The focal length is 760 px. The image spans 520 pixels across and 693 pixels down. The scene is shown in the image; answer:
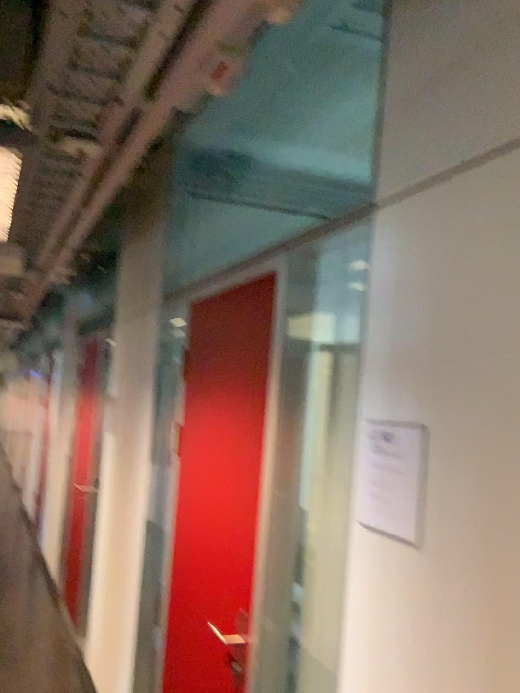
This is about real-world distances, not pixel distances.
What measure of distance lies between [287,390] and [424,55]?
0.93 metres

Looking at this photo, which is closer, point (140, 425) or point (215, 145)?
point (215, 145)

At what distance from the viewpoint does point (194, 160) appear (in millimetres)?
3697

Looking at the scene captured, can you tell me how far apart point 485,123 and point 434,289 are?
299 millimetres

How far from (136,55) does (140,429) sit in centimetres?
296

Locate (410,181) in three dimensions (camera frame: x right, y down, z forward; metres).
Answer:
(0.31, -0.34, 1.58)

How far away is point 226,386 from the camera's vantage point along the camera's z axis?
260cm

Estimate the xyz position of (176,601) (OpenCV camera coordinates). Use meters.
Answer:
(-0.35, 1.07, 3.17)

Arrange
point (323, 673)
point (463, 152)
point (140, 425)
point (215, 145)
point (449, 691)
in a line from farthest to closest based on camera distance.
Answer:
point (140, 425)
point (215, 145)
point (323, 673)
point (463, 152)
point (449, 691)

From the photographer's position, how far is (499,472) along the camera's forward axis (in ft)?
3.80

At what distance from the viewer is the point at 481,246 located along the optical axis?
1285mm

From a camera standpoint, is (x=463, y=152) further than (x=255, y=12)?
Yes

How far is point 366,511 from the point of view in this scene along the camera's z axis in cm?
162

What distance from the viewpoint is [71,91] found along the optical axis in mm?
1502

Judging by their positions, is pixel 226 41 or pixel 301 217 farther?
pixel 301 217

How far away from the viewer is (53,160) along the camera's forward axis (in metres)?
1.89

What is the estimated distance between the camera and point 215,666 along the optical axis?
8.07 ft

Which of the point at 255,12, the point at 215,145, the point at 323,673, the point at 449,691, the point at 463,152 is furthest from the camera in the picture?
the point at 215,145

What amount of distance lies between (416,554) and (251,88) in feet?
8.23

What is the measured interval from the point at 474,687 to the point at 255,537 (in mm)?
1067

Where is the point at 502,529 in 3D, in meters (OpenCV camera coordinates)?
(0.36, 0.27, 1.13)

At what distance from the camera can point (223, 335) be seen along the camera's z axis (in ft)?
8.81

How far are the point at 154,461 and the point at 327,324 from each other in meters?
2.02
